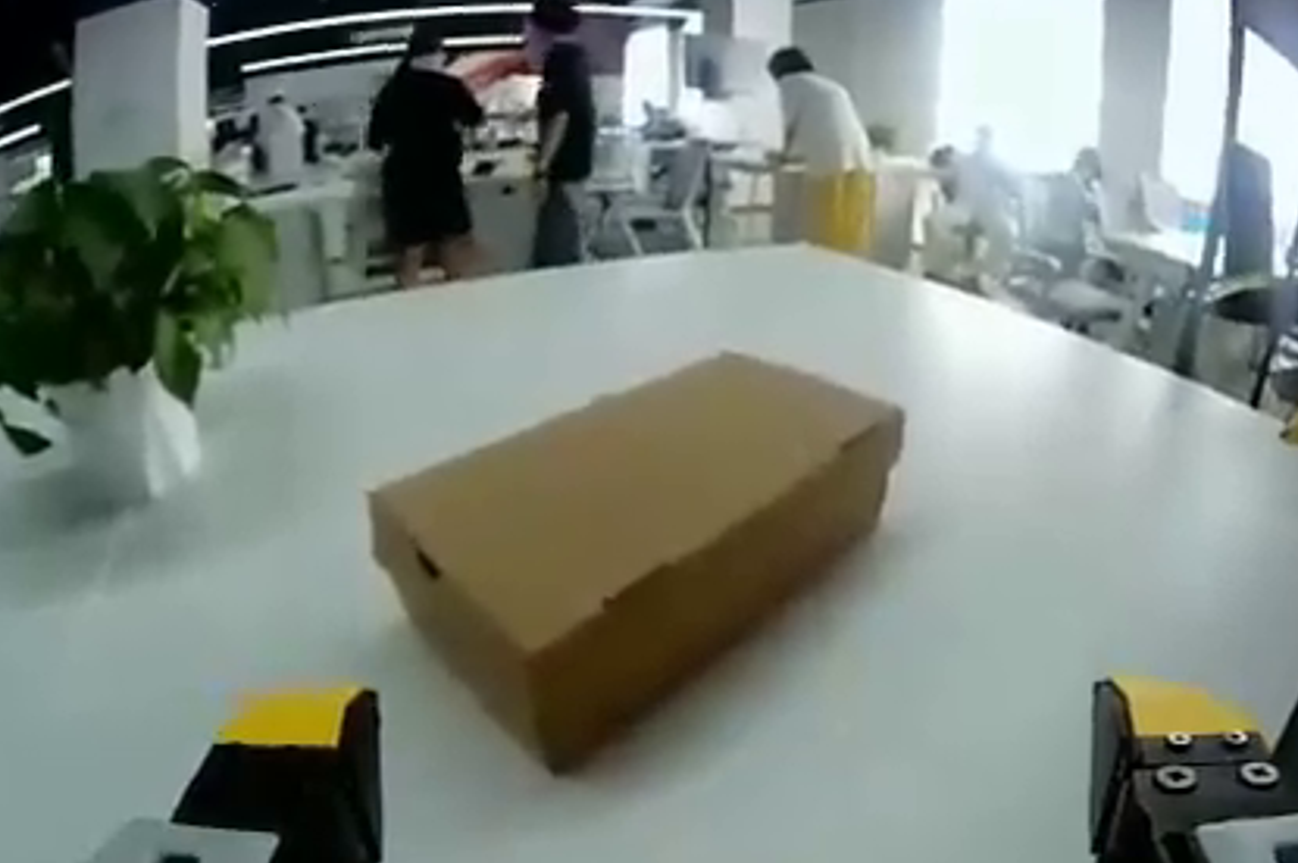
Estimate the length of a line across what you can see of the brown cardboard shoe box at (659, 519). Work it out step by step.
Real span ≈ 16.7 cm
Opposite edges: (576, 411), (746, 632)
Apparent span = sqrt((746 - 576)^2 + (632 - 411)^2) = 279 px
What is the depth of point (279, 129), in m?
4.15
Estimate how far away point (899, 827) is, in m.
0.25
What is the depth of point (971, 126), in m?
5.06
